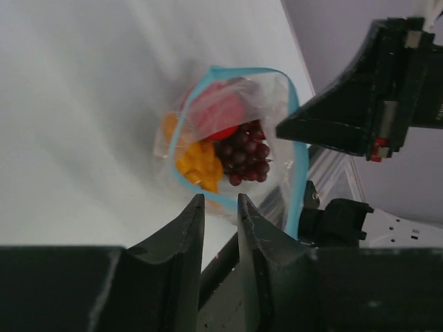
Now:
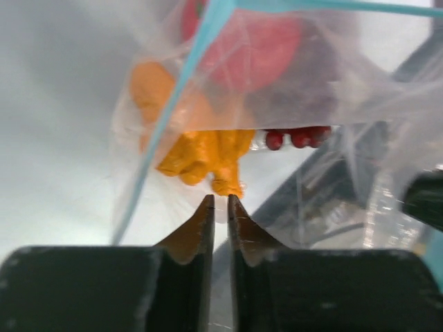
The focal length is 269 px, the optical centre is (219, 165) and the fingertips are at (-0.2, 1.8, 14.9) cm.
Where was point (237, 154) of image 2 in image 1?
[215, 177]
